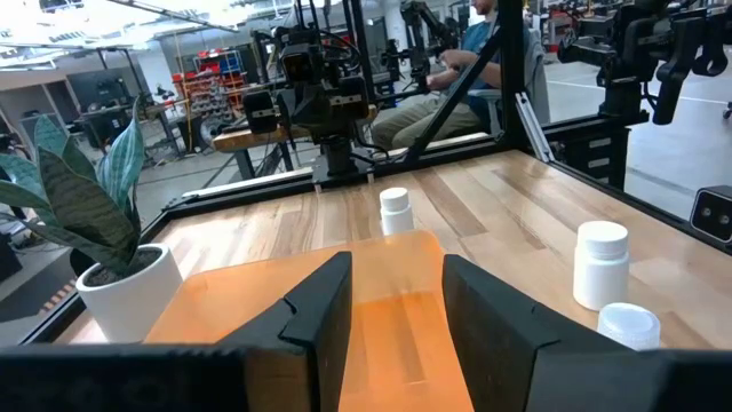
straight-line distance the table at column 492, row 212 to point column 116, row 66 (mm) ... 5246
